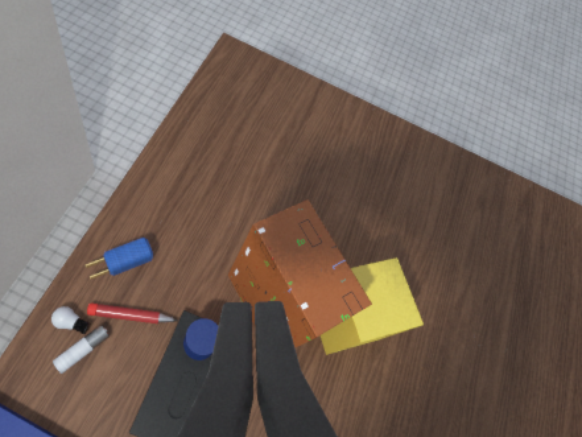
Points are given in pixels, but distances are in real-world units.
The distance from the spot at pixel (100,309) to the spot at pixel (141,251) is 66 mm.
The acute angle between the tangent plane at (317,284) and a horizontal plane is 0 degrees.
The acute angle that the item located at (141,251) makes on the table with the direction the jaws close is 25 degrees.
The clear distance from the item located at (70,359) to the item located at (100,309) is 8 mm.
